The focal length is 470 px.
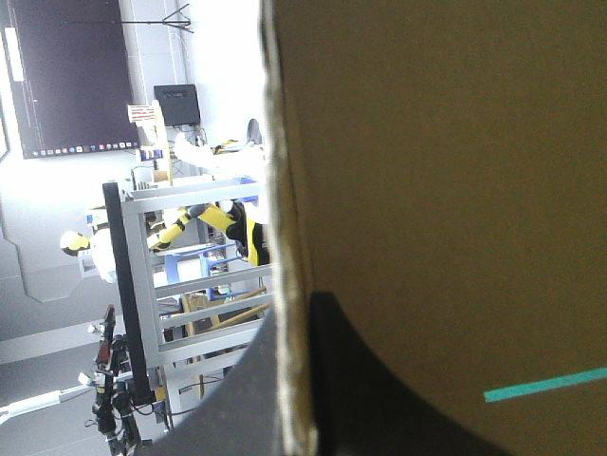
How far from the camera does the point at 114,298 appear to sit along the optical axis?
5724 millimetres

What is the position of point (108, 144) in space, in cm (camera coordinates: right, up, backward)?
(-220.5, 68.8, -544.0)

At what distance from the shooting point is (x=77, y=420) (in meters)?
4.295

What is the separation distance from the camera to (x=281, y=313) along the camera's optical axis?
102mm

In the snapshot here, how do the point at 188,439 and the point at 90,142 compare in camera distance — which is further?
the point at 90,142

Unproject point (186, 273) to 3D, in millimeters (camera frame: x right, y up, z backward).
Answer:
(-1090, -659, -4509)

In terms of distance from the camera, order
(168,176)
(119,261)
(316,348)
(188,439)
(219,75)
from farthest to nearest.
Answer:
(219,75), (168,176), (119,261), (316,348), (188,439)

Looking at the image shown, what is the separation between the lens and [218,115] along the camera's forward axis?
4.610 meters

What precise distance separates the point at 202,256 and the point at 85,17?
2.968m

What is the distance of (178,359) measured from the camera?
1.702m

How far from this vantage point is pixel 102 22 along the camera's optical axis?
519.8 centimetres

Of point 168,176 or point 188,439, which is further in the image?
point 168,176

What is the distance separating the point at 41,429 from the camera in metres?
4.230

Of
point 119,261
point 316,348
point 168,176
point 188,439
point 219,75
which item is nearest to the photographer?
point 188,439

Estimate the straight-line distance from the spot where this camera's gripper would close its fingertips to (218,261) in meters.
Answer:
4.335

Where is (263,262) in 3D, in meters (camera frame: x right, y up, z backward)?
(-0.277, -0.438, -3.524)

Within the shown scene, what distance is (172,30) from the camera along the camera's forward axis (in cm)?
541.2

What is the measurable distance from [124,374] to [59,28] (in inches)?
179.48

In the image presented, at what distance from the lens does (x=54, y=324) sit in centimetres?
554.4

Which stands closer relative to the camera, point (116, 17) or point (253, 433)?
point (253, 433)

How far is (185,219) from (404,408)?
3372 mm

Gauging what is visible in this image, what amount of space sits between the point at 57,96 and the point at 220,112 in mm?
2020

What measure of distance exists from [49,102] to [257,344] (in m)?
5.894

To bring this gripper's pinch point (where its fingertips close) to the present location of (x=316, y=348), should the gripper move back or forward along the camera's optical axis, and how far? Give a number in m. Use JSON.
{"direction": "back", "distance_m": 0.027}

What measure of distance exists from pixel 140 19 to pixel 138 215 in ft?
14.569

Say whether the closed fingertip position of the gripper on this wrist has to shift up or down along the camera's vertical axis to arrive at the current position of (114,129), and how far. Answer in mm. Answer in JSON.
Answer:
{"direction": "up", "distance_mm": 892}

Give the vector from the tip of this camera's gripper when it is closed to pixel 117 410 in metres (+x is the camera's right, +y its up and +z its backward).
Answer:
(-0.701, -0.759, -1.694)
